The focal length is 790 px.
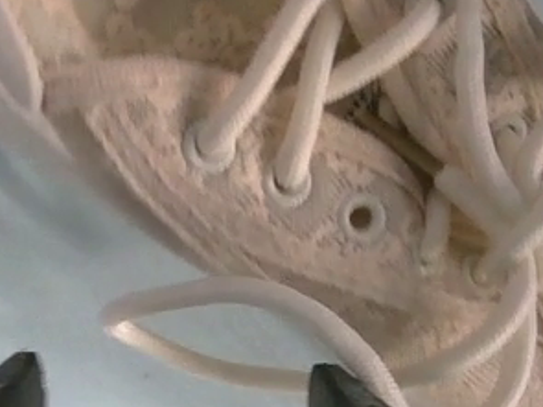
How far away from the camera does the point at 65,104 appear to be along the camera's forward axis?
13.0 centimetres

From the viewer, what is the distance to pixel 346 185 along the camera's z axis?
0.146 metres

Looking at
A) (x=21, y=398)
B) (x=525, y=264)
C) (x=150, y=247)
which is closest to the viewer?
(x=21, y=398)

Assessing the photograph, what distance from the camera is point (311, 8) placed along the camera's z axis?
0.134 m

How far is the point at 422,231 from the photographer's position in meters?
0.151

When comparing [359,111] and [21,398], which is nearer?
[21,398]

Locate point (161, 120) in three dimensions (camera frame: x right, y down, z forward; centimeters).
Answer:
(-1.9, -1.4, 13.4)

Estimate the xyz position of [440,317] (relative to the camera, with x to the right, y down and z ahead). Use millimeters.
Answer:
(31, 22, 151)

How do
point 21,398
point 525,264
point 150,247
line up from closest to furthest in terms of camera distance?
point 21,398 < point 525,264 < point 150,247

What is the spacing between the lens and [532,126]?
158mm

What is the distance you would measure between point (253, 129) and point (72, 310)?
7.7cm

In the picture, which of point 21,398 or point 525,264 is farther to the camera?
point 525,264

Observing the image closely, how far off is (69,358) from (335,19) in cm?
10.5

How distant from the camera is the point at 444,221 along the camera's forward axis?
0.495ft

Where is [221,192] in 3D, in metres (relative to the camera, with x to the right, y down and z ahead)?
(-0.009, -0.002, 0.139)

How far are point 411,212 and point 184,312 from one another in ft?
0.244

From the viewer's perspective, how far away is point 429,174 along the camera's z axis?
0.152 meters

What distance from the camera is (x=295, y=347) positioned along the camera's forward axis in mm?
217

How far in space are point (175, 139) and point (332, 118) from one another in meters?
0.029

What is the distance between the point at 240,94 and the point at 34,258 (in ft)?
0.252

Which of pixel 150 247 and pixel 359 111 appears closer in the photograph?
pixel 359 111

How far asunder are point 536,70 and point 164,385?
4.54 inches

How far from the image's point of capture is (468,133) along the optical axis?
149 millimetres
